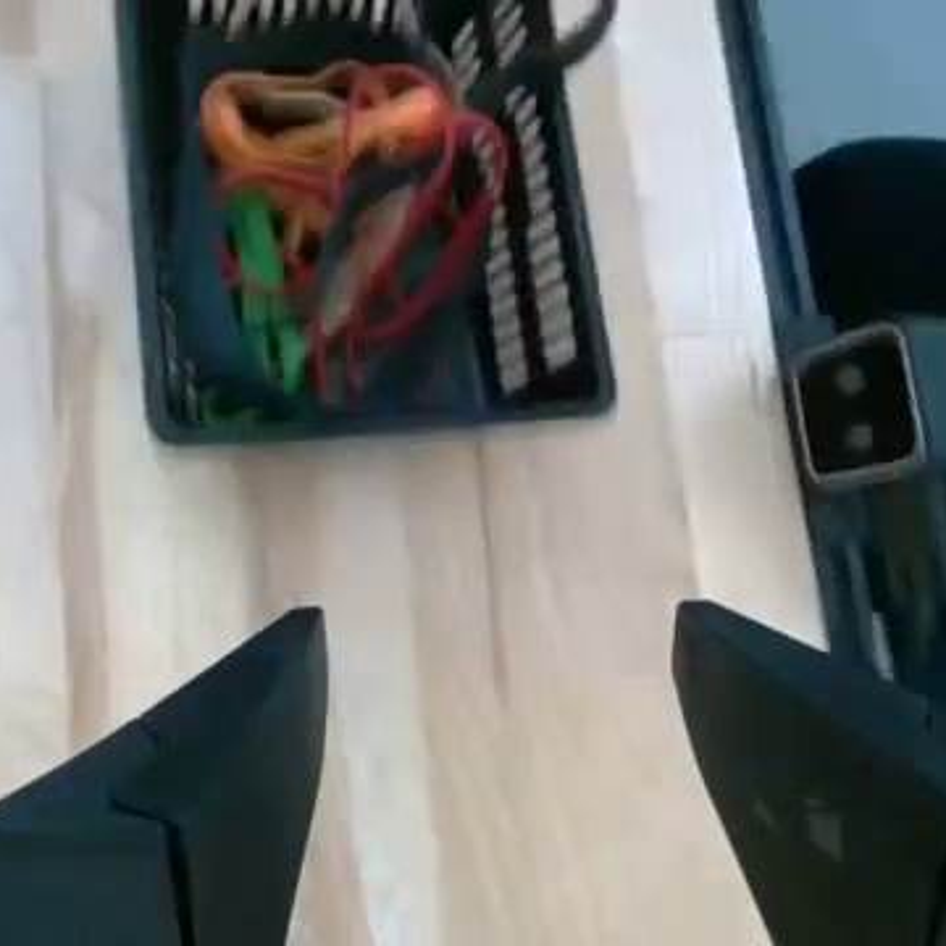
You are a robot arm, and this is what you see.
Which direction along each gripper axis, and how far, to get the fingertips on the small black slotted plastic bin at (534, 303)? 0.9 inches right, 0.9 inches up, 5.6 inches forward
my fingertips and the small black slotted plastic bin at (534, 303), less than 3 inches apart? nope
